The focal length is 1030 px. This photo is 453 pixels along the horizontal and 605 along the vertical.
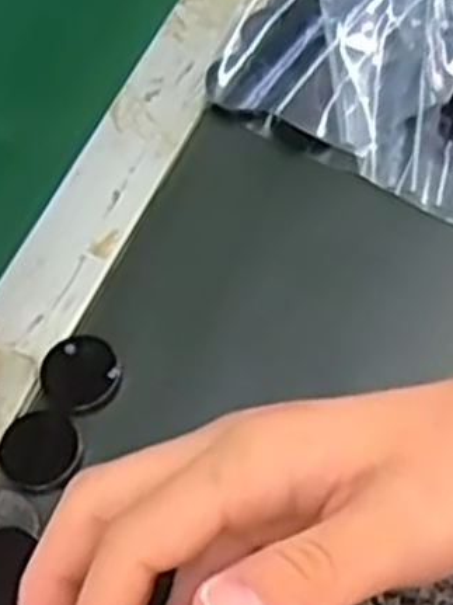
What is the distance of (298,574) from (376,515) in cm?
2.7

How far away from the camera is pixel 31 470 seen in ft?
1.282

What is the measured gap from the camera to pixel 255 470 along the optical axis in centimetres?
28.3

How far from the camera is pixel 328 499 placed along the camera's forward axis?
0.932 feet

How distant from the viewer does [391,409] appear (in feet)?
0.951

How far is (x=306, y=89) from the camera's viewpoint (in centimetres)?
44.5

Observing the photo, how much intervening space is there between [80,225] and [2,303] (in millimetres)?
45

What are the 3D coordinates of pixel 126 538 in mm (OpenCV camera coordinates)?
(-26, 63, 281)

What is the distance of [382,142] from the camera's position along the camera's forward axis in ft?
1.408

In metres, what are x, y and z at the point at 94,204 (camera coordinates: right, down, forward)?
(-0.055, -0.041, 0.444)

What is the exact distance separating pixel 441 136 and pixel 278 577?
238 millimetres

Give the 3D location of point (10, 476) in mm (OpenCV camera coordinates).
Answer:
(-79, 64, 390)

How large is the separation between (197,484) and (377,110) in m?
0.214

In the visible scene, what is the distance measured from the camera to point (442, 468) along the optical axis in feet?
0.905

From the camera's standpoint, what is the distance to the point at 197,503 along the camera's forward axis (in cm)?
28.3

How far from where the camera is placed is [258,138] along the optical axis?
17.61 inches
